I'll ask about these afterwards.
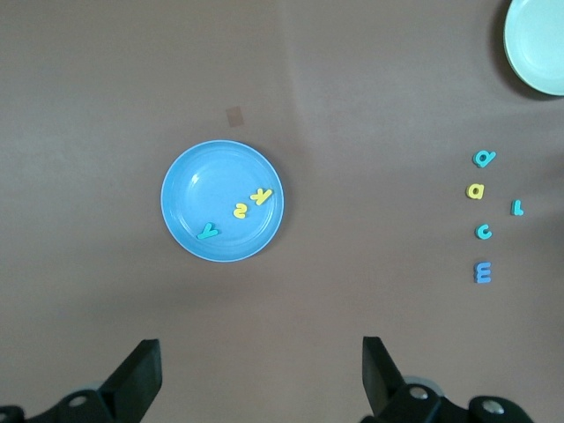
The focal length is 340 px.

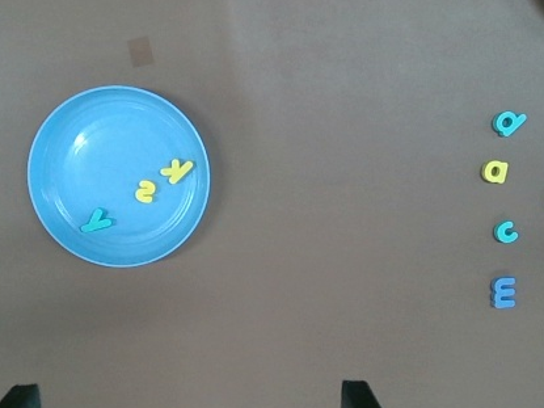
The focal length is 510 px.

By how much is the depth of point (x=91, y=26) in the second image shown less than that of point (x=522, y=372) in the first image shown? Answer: 8.8cm
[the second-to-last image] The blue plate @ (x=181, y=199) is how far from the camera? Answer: Roughly 56.3cm
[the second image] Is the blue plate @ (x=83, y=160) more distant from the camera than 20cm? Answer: Yes
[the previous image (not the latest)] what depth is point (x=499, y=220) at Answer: Roughly 58.1cm
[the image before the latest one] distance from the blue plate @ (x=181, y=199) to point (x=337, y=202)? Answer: Roughly 25.9cm
